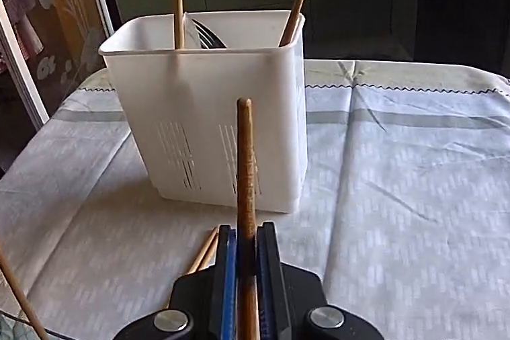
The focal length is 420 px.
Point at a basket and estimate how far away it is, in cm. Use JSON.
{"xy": [177, 99], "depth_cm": 29.2}
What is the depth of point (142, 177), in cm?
41.3
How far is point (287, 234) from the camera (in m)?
0.332
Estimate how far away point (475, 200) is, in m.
0.323
